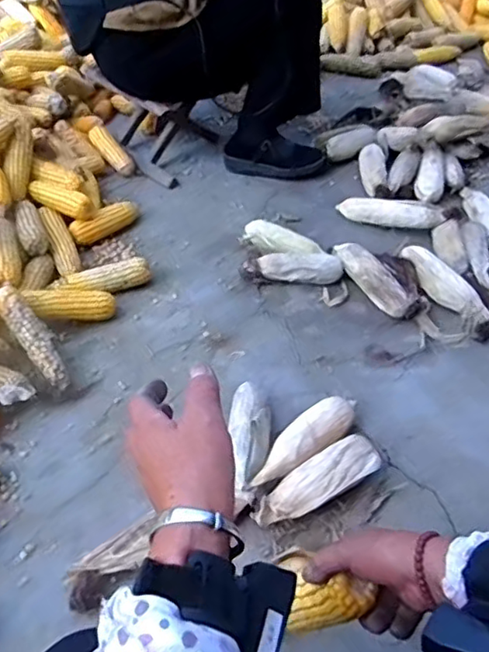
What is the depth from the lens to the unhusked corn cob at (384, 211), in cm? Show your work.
Edge pixels: (336, 210), (446, 217)
True span across the line of sight ≈ 23.2 cm
Apparent span = √((446 - 336)² + (217 - 210)²) = 110 px
Focal length ≈ 600 px
Depth = focal length · true span / apparent span = 600 · 23.2 / 110 = 126.5 cm
